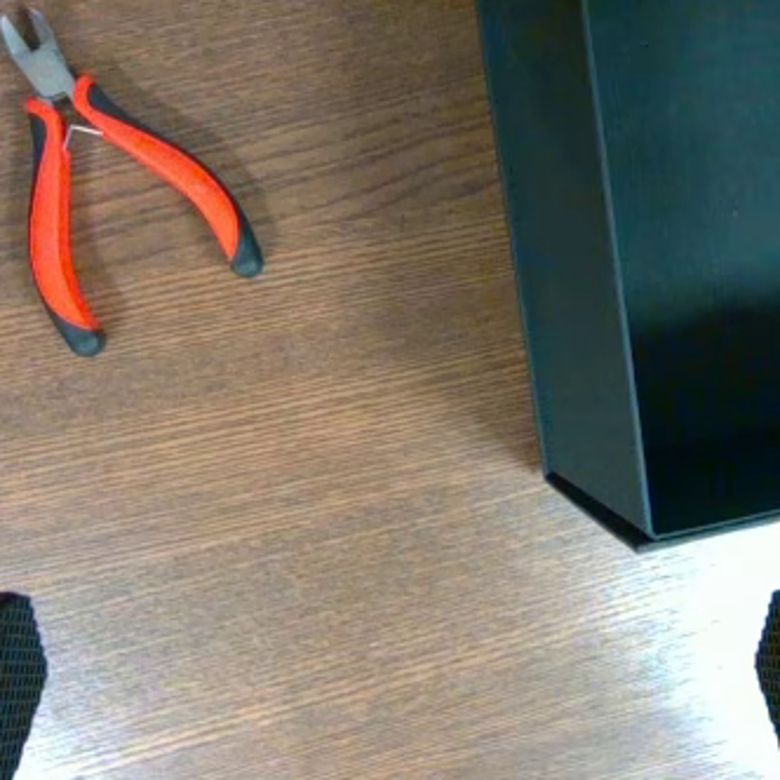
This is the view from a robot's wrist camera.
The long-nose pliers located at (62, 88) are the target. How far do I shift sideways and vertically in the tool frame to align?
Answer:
left 4.3 inches, up 1.7 inches
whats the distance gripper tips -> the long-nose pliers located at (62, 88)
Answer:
about 8.5 inches
